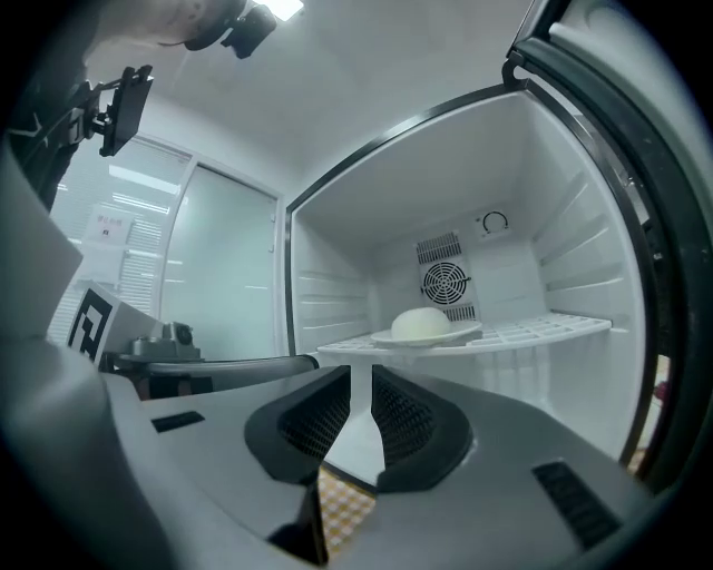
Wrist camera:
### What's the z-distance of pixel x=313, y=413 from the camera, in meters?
approximately 0.07 m

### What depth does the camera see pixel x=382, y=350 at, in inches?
approximately 8 in

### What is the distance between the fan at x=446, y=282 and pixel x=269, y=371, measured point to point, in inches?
approximately 12 in

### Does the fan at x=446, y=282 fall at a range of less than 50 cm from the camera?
yes

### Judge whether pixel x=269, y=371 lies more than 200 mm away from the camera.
no

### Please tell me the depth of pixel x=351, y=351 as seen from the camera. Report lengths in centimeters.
approximately 21 cm

